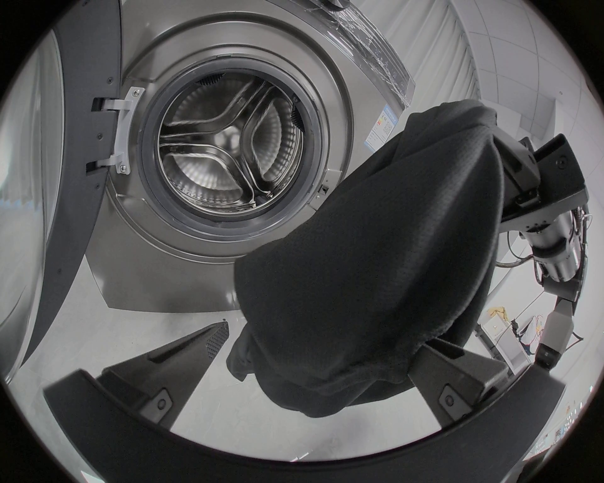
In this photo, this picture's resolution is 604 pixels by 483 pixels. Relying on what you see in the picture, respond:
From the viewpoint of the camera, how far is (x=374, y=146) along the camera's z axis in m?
0.334

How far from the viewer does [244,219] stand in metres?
0.375

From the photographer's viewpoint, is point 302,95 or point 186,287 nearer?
point 302,95

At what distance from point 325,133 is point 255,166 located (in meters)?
0.330

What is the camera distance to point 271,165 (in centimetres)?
57.1

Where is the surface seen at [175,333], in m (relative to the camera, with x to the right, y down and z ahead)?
(-0.356, 0.262, 0.352)

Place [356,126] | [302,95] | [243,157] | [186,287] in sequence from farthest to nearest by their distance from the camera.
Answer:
1. [243,157]
2. [186,287]
3. [356,126]
4. [302,95]

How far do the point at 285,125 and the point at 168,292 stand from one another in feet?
2.032

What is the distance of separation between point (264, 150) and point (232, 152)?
0.111m

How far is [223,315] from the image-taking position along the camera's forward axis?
18.79 inches

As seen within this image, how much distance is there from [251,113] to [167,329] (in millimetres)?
688

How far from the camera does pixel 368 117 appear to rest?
279 millimetres

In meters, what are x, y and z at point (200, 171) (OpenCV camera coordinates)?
(-0.332, -0.229, 0.459)

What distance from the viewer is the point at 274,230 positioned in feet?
1.227

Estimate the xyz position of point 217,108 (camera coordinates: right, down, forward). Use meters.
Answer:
(-0.246, -0.387, 0.363)

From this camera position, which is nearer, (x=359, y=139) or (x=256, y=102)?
(x=359, y=139)

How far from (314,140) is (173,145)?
0.435m

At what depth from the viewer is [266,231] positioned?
1.189 feet

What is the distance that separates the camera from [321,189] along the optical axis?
1.179ft

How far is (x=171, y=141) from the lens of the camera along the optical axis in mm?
363

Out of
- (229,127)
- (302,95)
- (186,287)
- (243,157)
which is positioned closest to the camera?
(302,95)

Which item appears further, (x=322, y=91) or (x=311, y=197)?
(x=311, y=197)

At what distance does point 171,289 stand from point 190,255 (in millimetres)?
125
